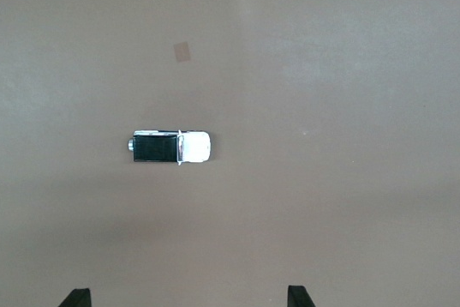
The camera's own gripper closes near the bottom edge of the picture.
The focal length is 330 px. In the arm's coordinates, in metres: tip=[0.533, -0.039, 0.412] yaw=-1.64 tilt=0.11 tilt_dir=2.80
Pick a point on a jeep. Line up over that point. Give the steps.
Jeep: at (172, 146)
Going straight down, the gripper lands at: (213, 157)
Offset right in the image: about -0.065 m
Offset up in the image: about 0.027 m
Image right, in the arm's axes = (cos(yaw), sin(yaw)) = (cos(-1.64), sin(-1.64)) = (-0.069, -0.998)
Image up, in the arm's axes = (-sin(yaw), cos(yaw)) = (0.998, -0.069)
Move = offset right * image right + offset up * image up = -0.065 * (-0.069, -0.998) + 0.027 * (0.998, -0.069) = (0.031, 0.063) m
New position = tip + move = (0.533, -0.039) + (0.031, 0.063) = (0.564, 0.024) m
Distance to move = sqrt(0.031^2 + 0.063^2) = 0.070 m
Lined up before the move (within 0.02 m)? 0.070 >= 0.02, so no
